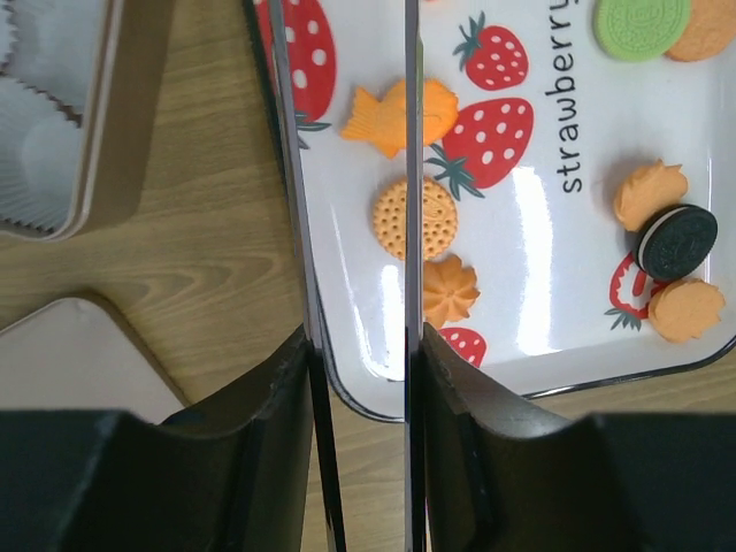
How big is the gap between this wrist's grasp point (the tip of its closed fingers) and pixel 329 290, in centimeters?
12.1

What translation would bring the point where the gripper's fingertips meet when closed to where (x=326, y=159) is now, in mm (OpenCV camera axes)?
(-24, -85, 102)

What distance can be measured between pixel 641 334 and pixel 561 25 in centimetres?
19.2

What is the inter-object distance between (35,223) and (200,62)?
4.72 inches

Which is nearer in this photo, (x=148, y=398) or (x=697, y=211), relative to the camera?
(x=697, y=211)

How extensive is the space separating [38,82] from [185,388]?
189 mm

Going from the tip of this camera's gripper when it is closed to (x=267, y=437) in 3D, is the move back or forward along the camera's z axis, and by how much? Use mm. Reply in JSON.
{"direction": "back", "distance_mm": 74}

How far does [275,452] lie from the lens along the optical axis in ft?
0.27

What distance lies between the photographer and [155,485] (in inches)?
1.80

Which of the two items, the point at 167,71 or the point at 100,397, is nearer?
the point at 167,71

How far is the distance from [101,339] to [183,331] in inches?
1.93

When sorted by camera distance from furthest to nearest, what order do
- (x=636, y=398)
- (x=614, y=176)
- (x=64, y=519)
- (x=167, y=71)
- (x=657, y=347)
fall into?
(x=636, y=398), (x=657, y=347), (x=614, y=176), (x=167, y=71), (x=64, y=519)

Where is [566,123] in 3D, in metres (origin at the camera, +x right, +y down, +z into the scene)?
(0.110, -0.088, 0.254)

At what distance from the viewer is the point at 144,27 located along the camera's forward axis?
20.8cm

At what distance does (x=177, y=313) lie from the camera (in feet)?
0.91

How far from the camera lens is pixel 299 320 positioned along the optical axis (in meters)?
0.28

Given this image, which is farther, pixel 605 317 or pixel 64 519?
pixel 605 317

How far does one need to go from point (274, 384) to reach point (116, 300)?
0.23 m

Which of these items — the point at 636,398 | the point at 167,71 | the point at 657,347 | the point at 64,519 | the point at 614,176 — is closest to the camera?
the point at 64,519

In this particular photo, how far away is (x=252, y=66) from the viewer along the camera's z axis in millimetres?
242

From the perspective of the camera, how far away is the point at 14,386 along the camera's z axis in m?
0.28

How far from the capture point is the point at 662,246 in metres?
0.25

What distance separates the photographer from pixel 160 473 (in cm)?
4.6

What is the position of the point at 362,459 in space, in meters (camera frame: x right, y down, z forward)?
(-0.006, 0.125, 0.311)

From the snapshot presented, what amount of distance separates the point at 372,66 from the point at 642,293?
0.704 feet

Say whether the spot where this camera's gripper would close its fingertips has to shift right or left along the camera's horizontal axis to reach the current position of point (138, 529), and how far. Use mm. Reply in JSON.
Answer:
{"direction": "left", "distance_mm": 21}

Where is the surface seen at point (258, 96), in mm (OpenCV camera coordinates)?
(-63, -101, 246)
